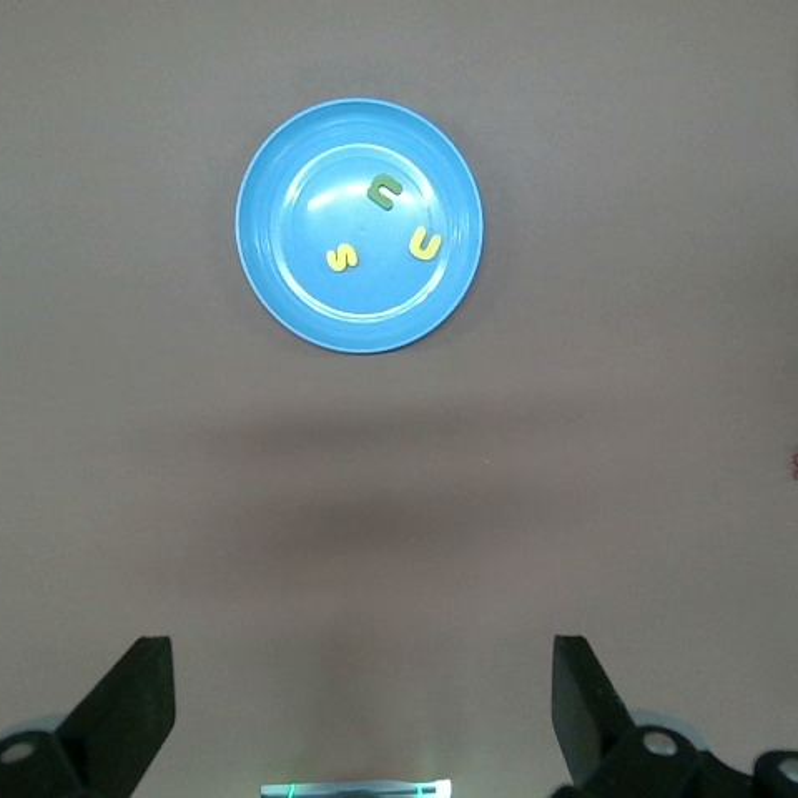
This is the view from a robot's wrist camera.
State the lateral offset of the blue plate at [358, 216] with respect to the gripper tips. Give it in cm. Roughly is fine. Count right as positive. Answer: -3
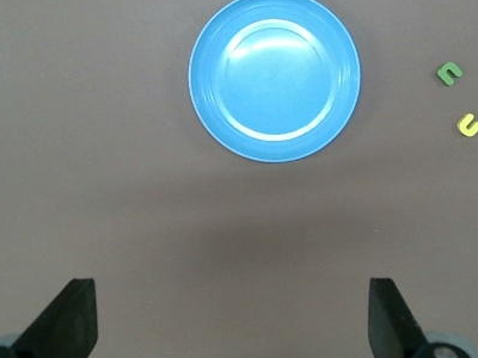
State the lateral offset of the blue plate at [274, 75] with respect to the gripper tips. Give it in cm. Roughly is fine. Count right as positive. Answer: 2
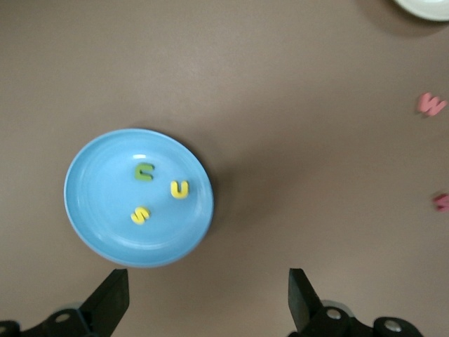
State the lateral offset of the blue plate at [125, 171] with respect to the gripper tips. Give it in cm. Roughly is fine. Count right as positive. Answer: -13
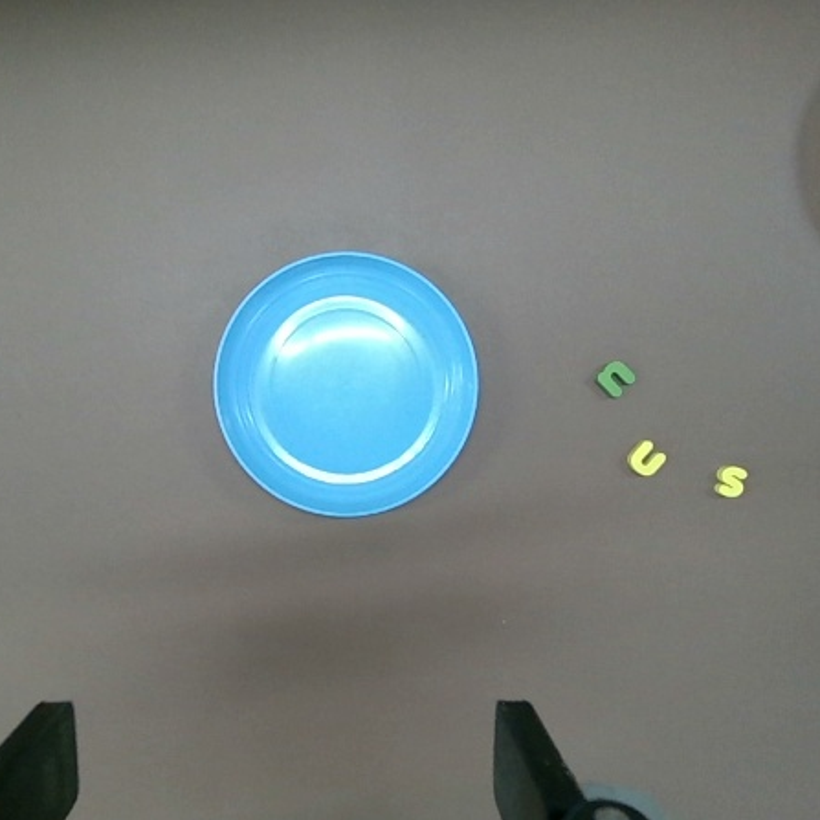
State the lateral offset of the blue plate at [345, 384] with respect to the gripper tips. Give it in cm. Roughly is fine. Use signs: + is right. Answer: 2
